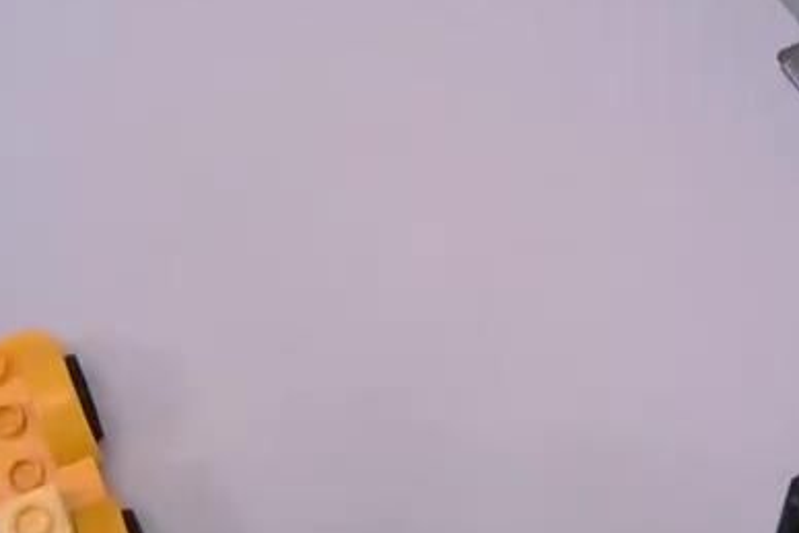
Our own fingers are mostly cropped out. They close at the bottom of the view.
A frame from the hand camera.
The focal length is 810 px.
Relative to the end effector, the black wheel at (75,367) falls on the left.
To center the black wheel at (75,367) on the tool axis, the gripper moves 0.09 m to the left and 0.06 m down.
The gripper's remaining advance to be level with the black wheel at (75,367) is 0.12 m.
